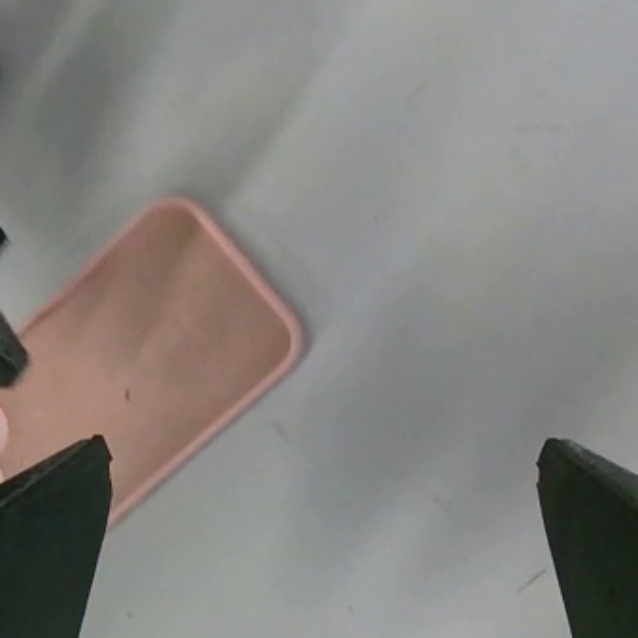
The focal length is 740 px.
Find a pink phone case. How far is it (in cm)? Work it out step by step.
Pixel: (167, 336)
Opposite edges: (31, 322), (166, 475)
Span in pixels = √((166 − 31)² + (475 − 322)²) = 204 px
Real span ≈ 7.6 cm
Distance from the camera = focal length × real span / span in pixels = 740 × 7.6 / 204 = 27.6 cm
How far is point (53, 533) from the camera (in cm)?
11.8
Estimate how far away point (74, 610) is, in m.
0.13
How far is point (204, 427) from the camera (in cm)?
26.8
